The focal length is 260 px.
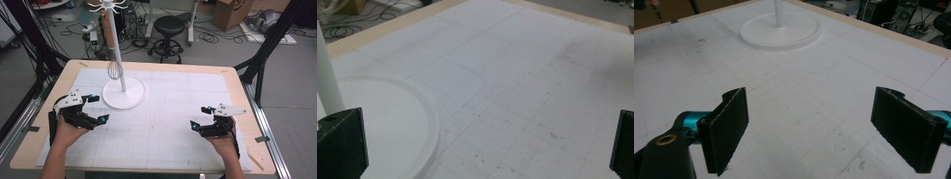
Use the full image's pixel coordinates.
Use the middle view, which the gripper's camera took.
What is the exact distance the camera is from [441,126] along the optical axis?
29.3 centimetres

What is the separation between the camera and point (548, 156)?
0.271 m

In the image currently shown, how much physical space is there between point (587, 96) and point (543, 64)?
92 millimetres

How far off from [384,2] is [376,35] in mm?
2240

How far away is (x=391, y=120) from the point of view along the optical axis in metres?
0.280

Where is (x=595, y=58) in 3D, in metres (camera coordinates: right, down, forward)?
(0.210, -0.054, 0.462)

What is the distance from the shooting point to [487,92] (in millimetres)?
353

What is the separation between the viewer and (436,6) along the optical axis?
672 mm

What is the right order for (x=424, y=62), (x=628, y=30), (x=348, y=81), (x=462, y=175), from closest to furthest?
1. (x=462, y=175)
2. (x=348, y=81)
3. (x=424, y=62)
4. (x=628, y=30)

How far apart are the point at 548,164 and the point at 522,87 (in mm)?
135

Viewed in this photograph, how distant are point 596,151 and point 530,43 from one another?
0.863ft

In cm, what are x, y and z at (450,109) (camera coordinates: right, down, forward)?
(-3.1, 2.5, 31.9)

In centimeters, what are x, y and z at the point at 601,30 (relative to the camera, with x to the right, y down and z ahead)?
(27.1, -12.8, 57.2)

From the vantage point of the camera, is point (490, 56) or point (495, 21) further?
point (495, 21)

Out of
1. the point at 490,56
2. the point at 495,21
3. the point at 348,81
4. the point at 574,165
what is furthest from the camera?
the point at 495,21

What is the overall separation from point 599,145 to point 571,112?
0.057 metres

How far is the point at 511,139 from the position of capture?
0.938 feet

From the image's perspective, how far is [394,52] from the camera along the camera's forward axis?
42.3 cm

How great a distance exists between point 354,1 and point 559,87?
2327 millimetres

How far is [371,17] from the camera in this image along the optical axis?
225.2 centimetres

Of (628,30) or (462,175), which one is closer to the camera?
(462,175)

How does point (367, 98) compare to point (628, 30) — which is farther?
point (628, 30)

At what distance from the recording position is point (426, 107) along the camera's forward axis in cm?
30.2
